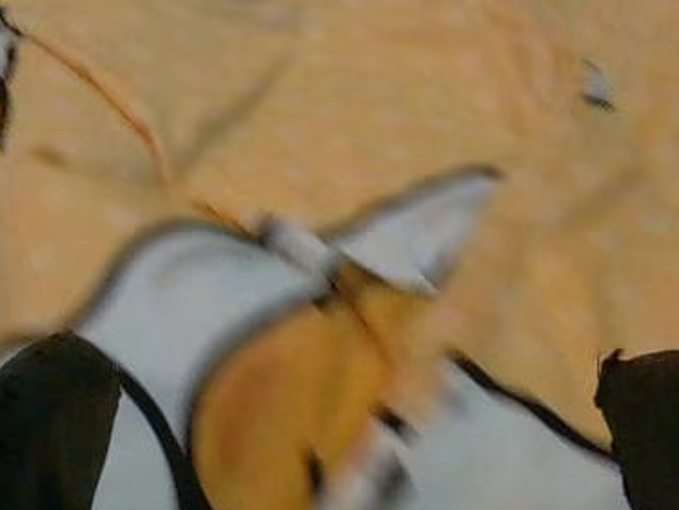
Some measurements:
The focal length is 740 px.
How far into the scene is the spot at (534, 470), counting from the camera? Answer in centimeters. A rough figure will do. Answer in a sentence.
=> Seen from the camera, the spot at (534, 470) lies at a depth of 22 centimeters.
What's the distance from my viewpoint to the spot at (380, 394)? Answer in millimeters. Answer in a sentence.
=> The camera sees the spot at (380, 394) at a depth of 234 millimeters.
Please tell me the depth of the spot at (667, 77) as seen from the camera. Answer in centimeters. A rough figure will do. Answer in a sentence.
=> Looking through the camera, the spot at (667, 77) is about 38 centimeters away.
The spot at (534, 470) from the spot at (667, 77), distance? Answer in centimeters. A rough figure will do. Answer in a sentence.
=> As the crow flies, the spot at (534, 470) to the spot at (667, 77) is 24 centimeters.
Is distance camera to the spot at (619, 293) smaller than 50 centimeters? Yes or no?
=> Yes
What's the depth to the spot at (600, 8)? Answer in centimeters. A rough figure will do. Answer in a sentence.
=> In camera coordinates, the spot at (600, 8) has a depth of 43 centimeters.
